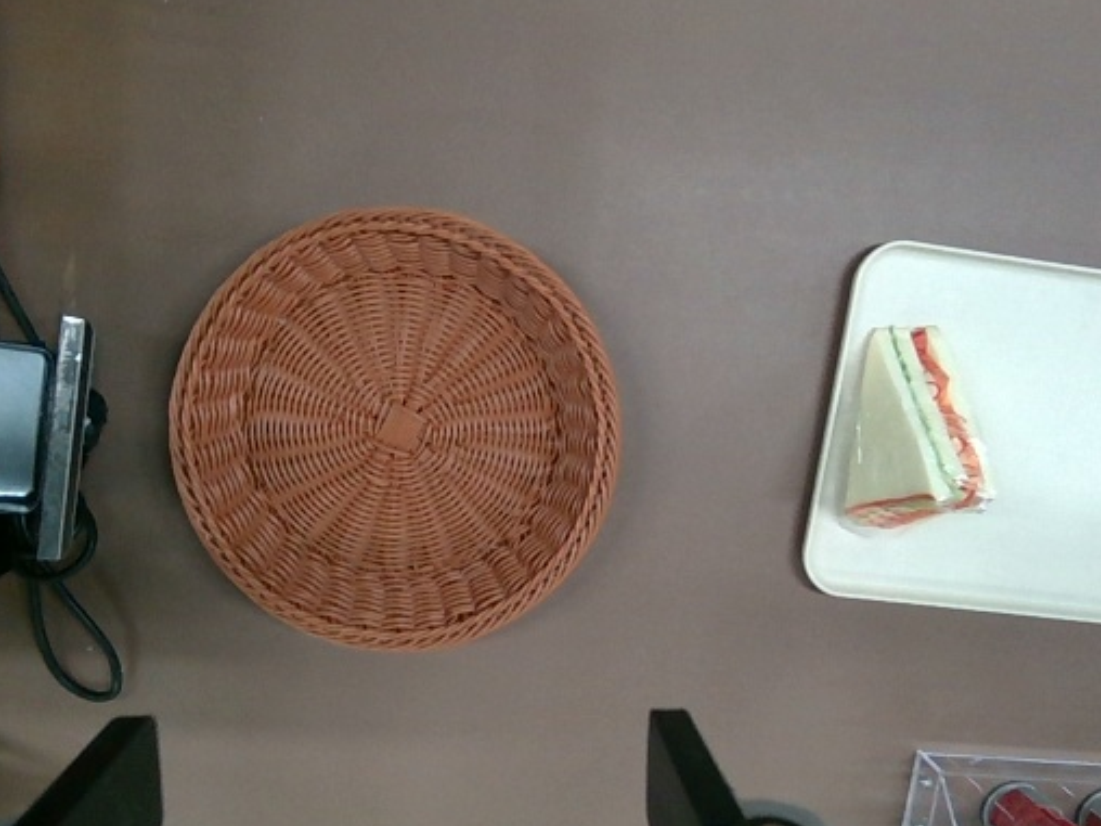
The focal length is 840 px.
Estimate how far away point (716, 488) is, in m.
0.629
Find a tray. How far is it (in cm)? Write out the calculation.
Position in the image: (1097, 452)
Edge pixels: (1001, 612), (1036, 260)
Size in the image = √((1036 - 1001)² + (612 - 260)²) = 354 px
True size ≈ 27.0 cm
Depth = focal length · true size / size in the image = 840 · 27.0 / 354 = 64.1 cm
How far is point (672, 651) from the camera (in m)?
0.648
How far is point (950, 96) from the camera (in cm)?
59.0
